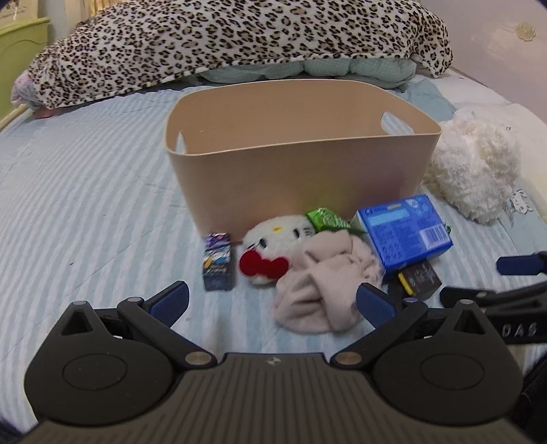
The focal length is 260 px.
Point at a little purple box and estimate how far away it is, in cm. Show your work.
Position in the image: (219, 261)
Endpoints: (202, 262), (232, 262)
Span in the image = 232 − 202 = 30 px
Physical span ≈ 2.6 cm
Depth = focal length × physical span / span in the image = 260 × 2.6 / 30 = 22.5 cm
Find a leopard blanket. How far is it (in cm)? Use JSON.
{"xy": [222, 38], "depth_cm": 52.6}
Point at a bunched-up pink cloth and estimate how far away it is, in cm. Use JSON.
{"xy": [325, 287], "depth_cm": 16.0}
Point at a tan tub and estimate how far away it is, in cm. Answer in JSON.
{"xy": [301, 171], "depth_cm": 20.4}
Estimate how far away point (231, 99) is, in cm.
33.2
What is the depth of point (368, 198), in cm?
25.7
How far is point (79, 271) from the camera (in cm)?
22.2
